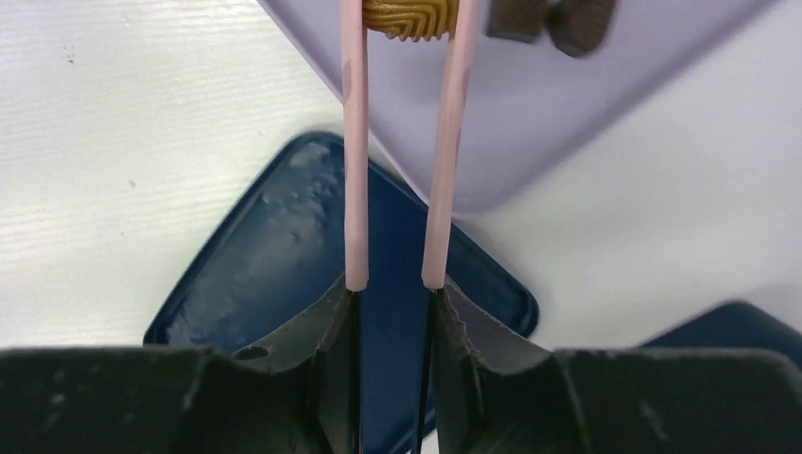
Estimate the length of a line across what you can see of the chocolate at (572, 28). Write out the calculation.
Actual size ≈ 2.6 cm
Edge pixels: (549, 28), (607, 28)
Size in the image = 607 - 549 = 58 px
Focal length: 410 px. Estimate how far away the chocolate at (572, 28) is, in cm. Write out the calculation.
Distance = focal length · actual size / size in the image = 410 · 2.6 / 58 = 18.4 cm
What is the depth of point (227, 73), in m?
0.203
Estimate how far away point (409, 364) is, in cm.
26.7
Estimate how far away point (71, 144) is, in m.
0.211
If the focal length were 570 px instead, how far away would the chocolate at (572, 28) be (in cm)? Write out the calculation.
Distance = focal length · actual size / size in the image = 570 · 2.6 / 58 = 25.6 cm
